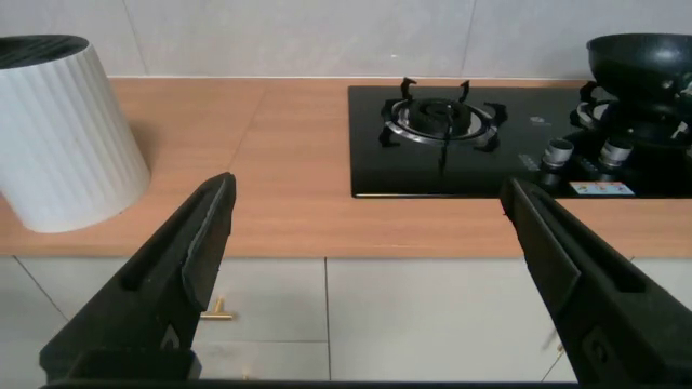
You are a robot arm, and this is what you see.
- How far is the spot at <386, 19> from where the picture was taken?
- approximately 82.0 cm
- Does the gap between the lens and the spot at <423, 252> exceed 18 cm? (Y/N)
- Y
- Work out how far the spot at <418, 337> is from the camera's viewpoint.
- approximately 58.8 cm
- Estimate how far from the lens the spot at <194, 102> is.
- approximately 66.9 cm
- Need to know if the spot at <54, 108> is further from the camera than the spot at <23, 228>. (Y/N)
- N
- please estimate depth for the spot at <169, 82>
- approximately 74.4 cm
